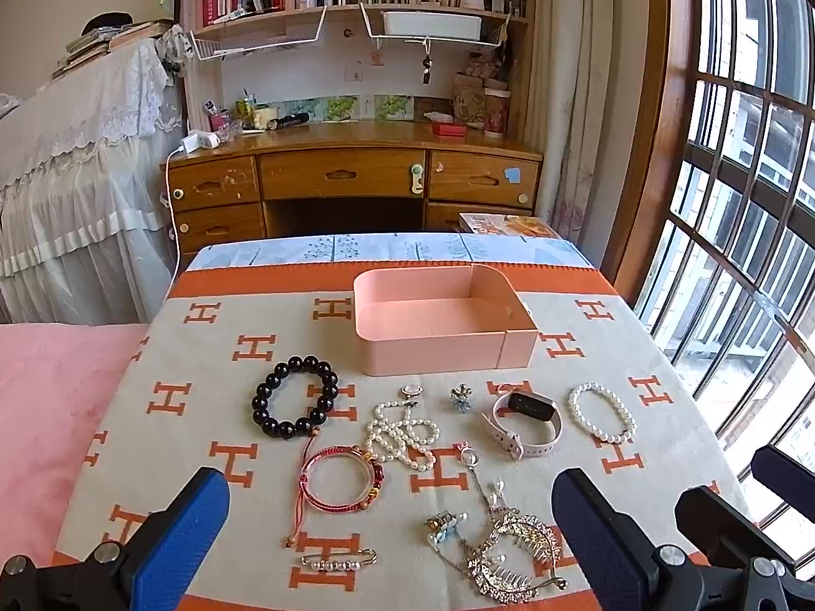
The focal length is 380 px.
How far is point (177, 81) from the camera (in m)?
0.948
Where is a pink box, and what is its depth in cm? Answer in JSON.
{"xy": [421, 318], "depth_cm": 44.5}
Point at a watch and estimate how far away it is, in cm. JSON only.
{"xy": [525, 403], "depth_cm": 33.3}
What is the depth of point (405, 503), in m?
0.280
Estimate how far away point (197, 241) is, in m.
1.153
